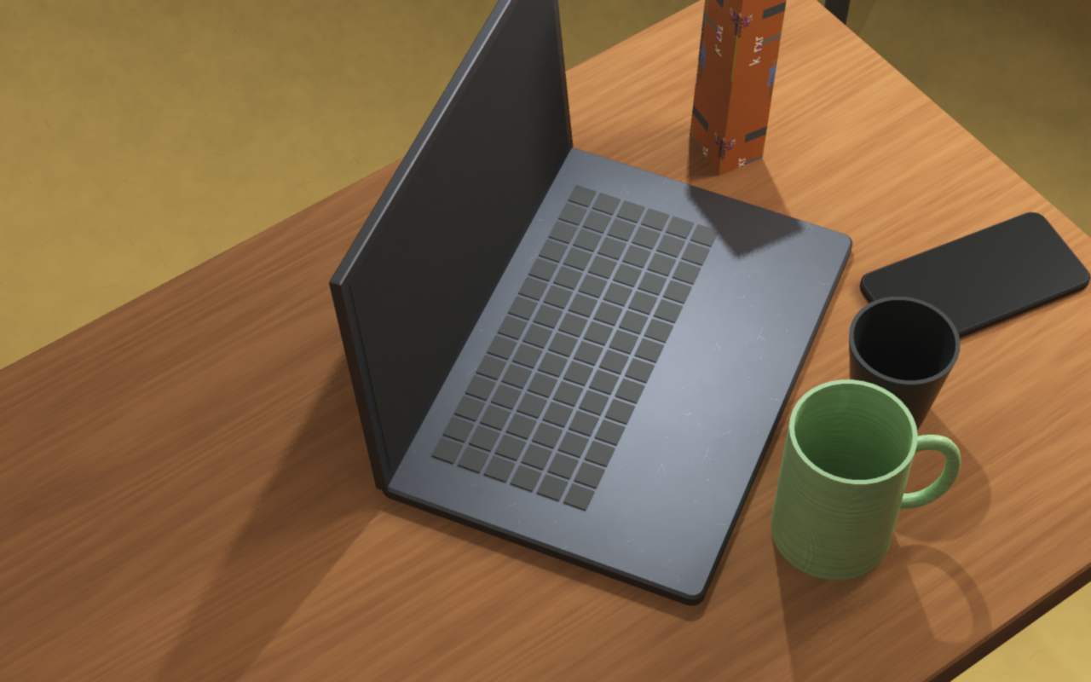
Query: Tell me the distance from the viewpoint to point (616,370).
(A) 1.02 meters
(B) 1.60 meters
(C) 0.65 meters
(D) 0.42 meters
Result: (B) 1.60 meters
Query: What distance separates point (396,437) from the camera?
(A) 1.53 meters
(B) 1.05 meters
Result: (A) 1.53 meters
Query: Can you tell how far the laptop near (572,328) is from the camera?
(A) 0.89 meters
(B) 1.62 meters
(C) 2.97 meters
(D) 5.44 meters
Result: (B) 1.62 meters
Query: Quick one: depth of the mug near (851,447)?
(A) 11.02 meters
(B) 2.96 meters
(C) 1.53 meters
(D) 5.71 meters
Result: (C) 1.53 meters
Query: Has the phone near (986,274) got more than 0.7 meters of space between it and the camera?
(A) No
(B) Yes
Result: (B) Yes
